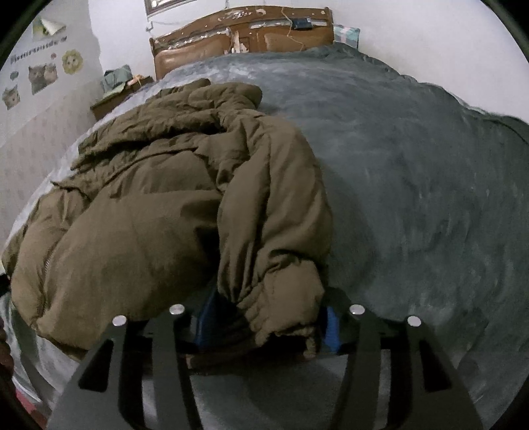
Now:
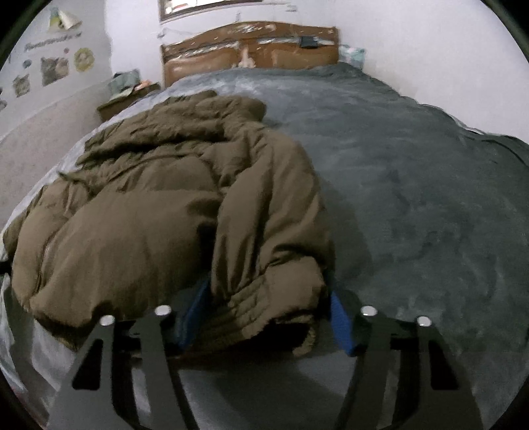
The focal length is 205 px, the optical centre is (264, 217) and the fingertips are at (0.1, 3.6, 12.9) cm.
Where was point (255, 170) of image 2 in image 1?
[252, 165]
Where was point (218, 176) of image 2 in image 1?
[215, 171]
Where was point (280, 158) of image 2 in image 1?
[278, 150]
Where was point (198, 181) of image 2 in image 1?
[194, 179]
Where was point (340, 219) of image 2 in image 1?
[348, 210]
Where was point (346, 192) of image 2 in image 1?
[353, 180]
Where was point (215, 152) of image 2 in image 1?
[210, 145]
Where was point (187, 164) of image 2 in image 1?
[182, 161]
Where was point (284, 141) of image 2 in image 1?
[283, 128]
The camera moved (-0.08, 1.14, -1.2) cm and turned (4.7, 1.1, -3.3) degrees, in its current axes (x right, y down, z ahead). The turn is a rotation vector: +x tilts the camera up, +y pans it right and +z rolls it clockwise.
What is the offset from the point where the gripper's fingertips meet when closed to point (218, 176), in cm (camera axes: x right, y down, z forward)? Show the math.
In image 1: (215, 171)
Lens distortion: small
Without the rotation = (215, 171) rotated by (-4.7, -1.1, 3.3) degrees = (214, 185)
Disparity in y = 185 − 176 = 9 px, too small to triangulate
Depth ≈ 17.2 cm
Right of the camera ≈ -4.1 cm
Down from the camera ≈ -3.6 cm
From the fingertips = (right, down, depth) − fingertips = (-4.1, -3.6, 17.2) − (0.1, 3.6, 12.9) = (-4.2, -7.2, 4.3) cm
Between the fingers? no
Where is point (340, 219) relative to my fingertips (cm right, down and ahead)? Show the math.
In image 1: (348, 210)
Lens distortion: small
Without the rotation = (348, 210) rotated by (-4.7, -1.1, 3.3) degrees = (343, 232)
Disparity in y = 232 − 219 = 13 px
Pixels from centre = 232 − 217 = 15 px
Depth = (focal length × move down − pixels from centre × move ahead) / disparity = (205 × 1.14 − 15 × (-1.2)) / 13 = (233.7 − (-18)) / 13 = 251.7 / 13 = 19.4 cm
Right of the camera ≈ 7.6 cm
Down from the camera ≈ 0.1 cm
From the fingertips = (right, down, depth) − fingertips = (7.6, 0.1, 19.4) − (0.1, 3.6, 12.9) = (7.5, -3.5, 6.5) cm
Between the fingers? no
